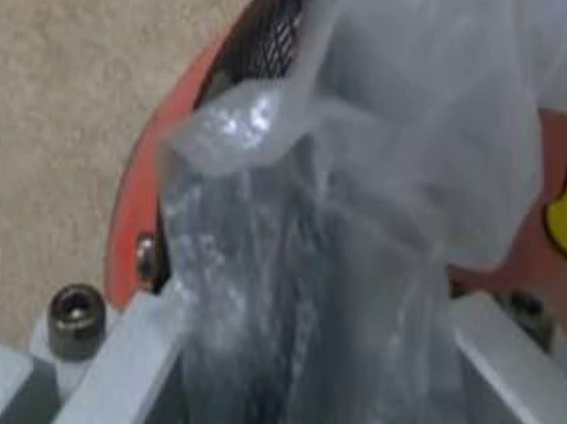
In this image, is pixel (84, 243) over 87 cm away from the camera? no
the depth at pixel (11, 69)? approximately 44.2 cm
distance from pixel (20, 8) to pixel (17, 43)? approximately 2.2 cm
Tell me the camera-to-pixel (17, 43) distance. approximately 44.8 cm
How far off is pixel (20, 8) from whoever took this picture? approximately 45.5 cm
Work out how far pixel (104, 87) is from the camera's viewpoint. approximately 46.6 cm
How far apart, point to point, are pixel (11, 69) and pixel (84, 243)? approximately 11.0 cm
